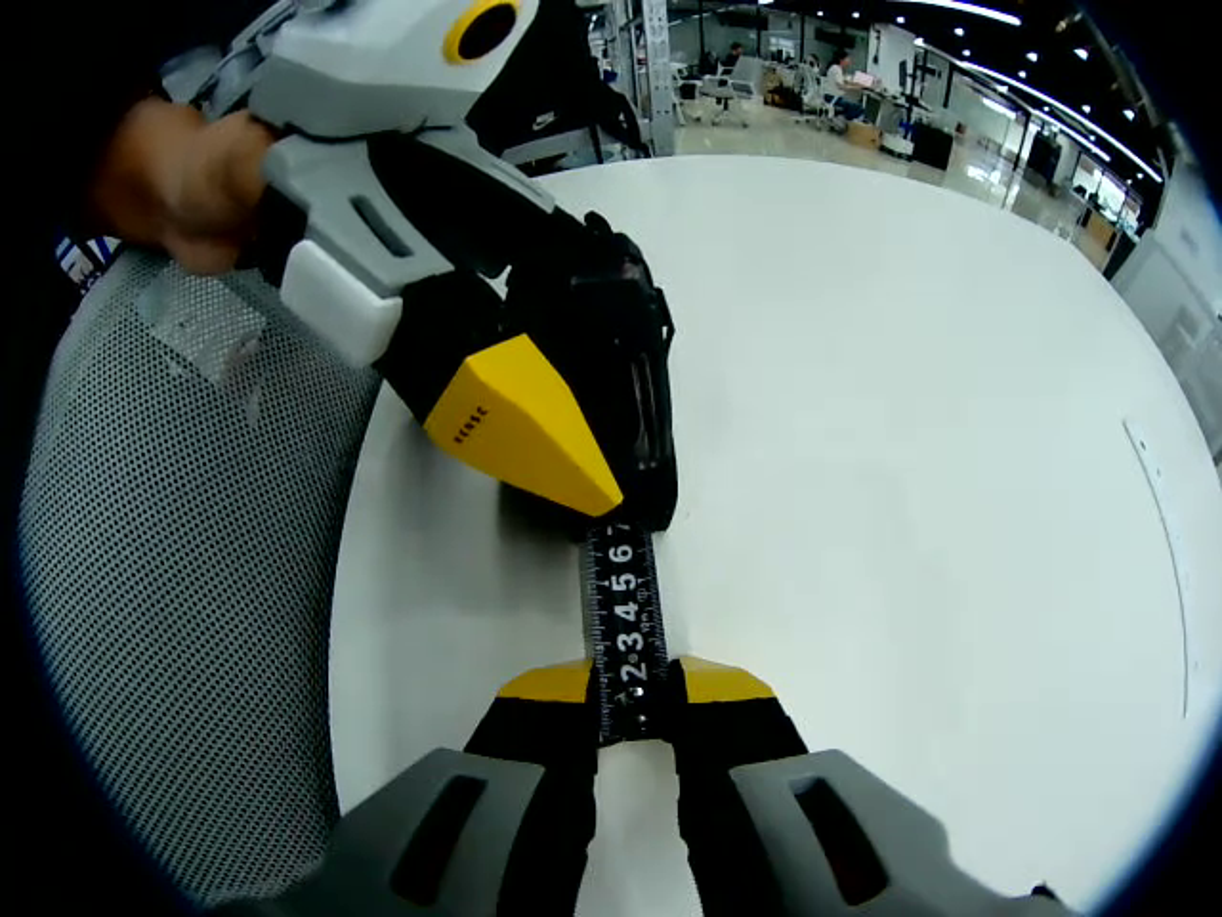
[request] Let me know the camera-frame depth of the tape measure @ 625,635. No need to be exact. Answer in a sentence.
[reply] From the viewpoint of this photo, the tape measure @ 625,635 is 12 cm away.
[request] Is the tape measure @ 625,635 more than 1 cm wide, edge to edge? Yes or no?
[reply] Yes
